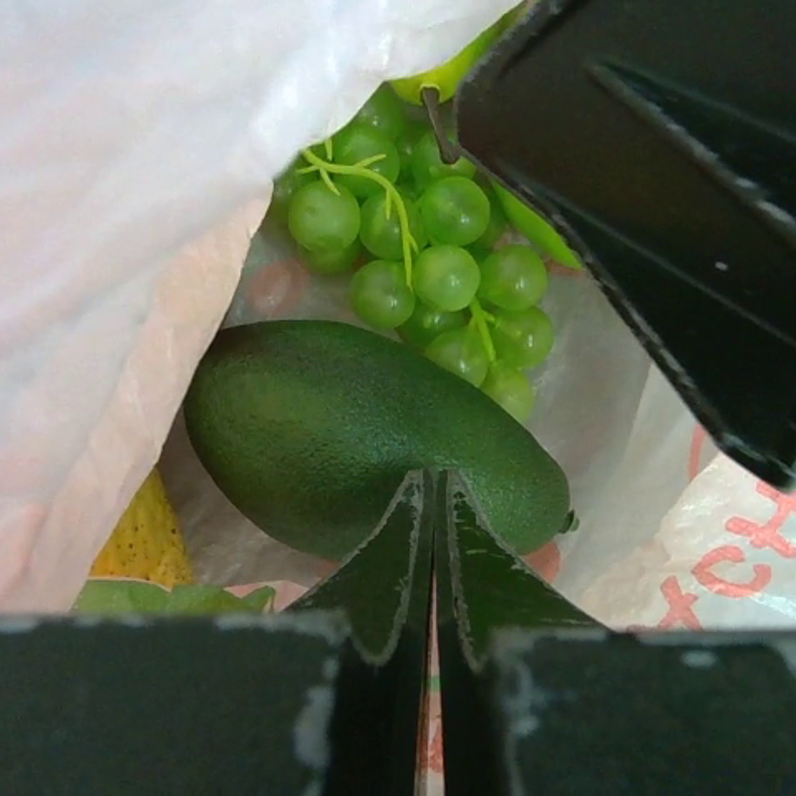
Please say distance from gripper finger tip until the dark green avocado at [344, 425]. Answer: About 0.023 m.
